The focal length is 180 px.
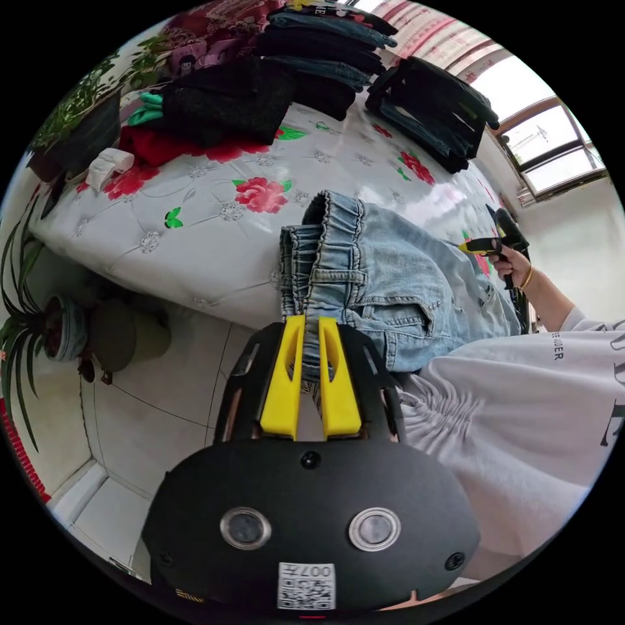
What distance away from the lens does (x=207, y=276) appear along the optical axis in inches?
7.86

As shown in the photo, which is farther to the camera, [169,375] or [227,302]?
[169,375]

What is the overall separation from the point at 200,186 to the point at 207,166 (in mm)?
50

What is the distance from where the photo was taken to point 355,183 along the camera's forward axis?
298 mm

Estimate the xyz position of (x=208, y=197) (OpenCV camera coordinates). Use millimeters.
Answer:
(-152, -172, 204)

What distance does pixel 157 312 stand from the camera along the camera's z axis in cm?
75.6

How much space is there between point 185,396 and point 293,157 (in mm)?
1150

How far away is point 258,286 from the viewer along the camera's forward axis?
21.7cm

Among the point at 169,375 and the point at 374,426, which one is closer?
the point at 374,426

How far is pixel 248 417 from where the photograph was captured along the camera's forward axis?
6.2 cm

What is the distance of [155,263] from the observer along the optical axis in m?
0.177

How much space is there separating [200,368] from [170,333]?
26.5cm

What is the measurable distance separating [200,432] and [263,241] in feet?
3.729

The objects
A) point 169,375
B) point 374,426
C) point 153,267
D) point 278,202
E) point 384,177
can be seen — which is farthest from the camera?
point 169,375

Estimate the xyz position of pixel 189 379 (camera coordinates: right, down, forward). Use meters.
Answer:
(-0.693, 0.346, 0.843)

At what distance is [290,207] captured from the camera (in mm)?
245

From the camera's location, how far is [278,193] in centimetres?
24.2

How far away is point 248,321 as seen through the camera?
0.798 feet

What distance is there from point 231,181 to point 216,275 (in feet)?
0.515

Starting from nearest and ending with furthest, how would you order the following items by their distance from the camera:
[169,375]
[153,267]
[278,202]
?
[153,267]
[278,202]
[169,375]

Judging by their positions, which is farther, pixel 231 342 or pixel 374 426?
pixel 231 342

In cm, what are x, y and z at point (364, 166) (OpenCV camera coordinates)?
(11.2, -33.5, 31.8)

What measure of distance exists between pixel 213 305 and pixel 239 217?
0.124m
